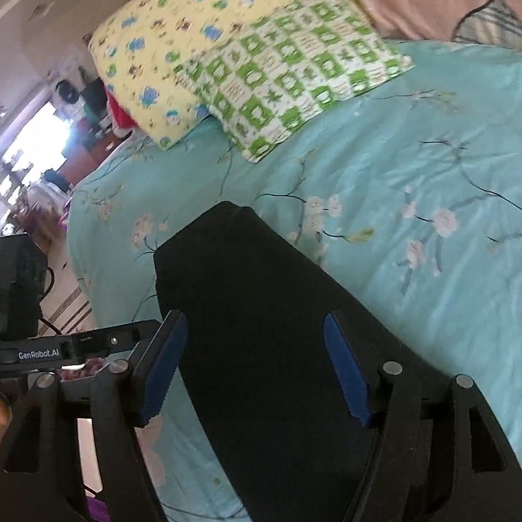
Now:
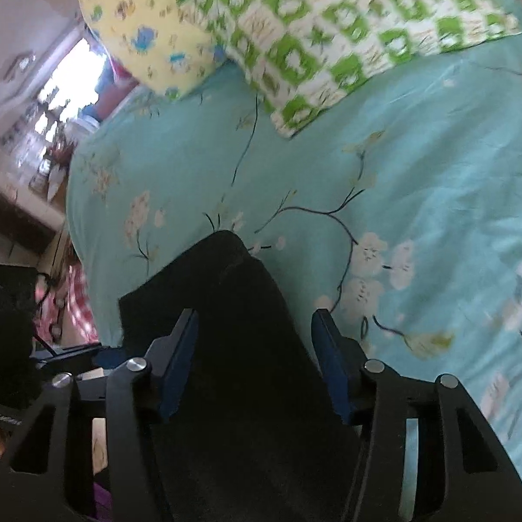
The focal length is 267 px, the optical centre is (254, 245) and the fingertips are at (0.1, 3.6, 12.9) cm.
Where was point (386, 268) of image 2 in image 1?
[325, 209]
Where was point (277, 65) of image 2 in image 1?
[246, 117]
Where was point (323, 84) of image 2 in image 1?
[276, 128]
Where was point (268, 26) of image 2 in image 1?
[240, 91]
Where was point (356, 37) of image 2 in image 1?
[296, 95]
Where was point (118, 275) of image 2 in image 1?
[126, 274]
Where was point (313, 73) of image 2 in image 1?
[270, 121]
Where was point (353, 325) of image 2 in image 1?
[311, 237]
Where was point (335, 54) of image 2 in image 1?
[283, 107]
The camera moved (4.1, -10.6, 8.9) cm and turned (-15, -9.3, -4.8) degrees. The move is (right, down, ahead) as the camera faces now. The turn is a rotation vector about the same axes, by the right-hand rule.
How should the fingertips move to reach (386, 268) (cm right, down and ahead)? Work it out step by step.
Same point in image 1: (325, 209)
Lens distortion: large, but it mostly cancels out here
Corrected for the turn = (325, 209) rotated by (15, 9.3, 4.8) degrees = (388, 138)
Shift in y = 138 - 268 = -130 px
Pixels from centre = 138 - 245 = -107 px
Depth = (focal length · move down - pixels from centre · move ahead) / shift = (267 · (-10.6) - (-107) · 8.9) / (-130) = (-2830.2 - (-952.3)) / (-130) = -1877.9 / (-130) = 14.4 cm
Right of the camera ≈ 7.8 cm
Down from the camera ≈ 1.4 cm
From the fingertips = (right, down, depth) - fingertips = (7.8, 1.4, 14.4) - (0.1, 3.6, 12.9) = (7.7, -2.2, 1.5) cm
Between the fingers? no
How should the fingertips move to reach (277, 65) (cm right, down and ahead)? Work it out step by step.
Same point in image 1: (246, 117)
Lens distortion: too large to triangulate
Estimated depth ≈ 21.3 cm
Right of the camera ≈ 2.2 cm
Down from the camera ≈ -17.2 cm
From the fingertips = (right, down, depth) - fingertips = (2.2, -17.2, 21.3) - (0.1, 3.6, 12.9) = (2.1, -20.8, 8.4) cm
Between the fingers? no
